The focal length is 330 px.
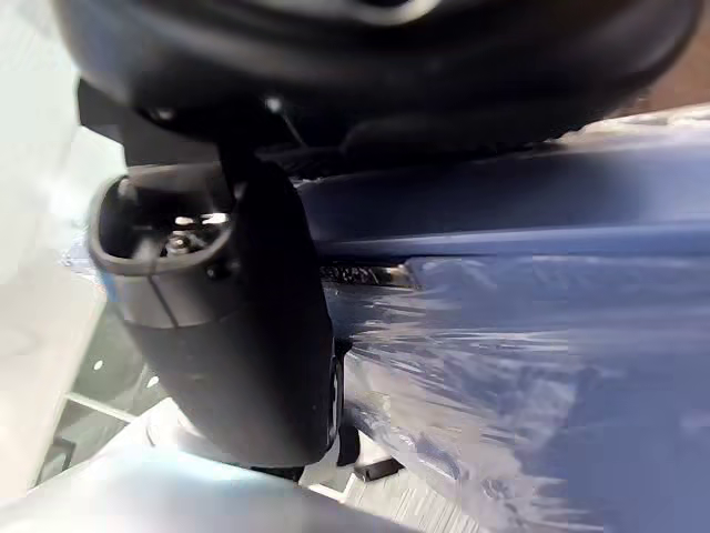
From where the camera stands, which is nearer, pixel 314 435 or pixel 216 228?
pixel 216 228

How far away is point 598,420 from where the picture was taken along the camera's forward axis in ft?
0.275

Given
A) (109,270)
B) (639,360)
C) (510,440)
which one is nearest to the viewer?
(109,270)

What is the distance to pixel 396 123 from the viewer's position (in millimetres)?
54

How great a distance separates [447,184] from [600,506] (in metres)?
0.120

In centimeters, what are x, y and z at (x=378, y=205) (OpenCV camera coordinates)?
(0.4, -1.5, 7.7)

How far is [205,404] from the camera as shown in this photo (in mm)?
64

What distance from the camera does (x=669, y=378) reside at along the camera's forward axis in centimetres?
7.0

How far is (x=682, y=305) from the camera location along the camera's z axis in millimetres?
60

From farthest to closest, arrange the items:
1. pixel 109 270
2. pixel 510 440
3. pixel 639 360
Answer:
pixel 510 440 > pixel 639 360 > pixel 109 270

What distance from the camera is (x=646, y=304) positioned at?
0.202 feet

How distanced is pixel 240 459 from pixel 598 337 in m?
0.083

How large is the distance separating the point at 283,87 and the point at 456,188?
4.0 cm

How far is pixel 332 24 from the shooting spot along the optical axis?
4.0 cm

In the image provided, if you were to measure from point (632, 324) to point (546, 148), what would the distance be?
0.127 feet

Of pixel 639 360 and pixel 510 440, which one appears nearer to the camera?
pixel 639 360

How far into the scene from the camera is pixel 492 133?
0.183 ft

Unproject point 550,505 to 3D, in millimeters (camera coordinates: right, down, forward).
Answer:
(69, 86, 123)

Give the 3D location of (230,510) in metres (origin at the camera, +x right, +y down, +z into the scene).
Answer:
(-0.059, 0.107, 0.150)

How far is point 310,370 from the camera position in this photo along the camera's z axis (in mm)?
71

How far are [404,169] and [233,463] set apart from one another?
0.563ft

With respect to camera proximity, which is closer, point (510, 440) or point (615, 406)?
point (615, 406)
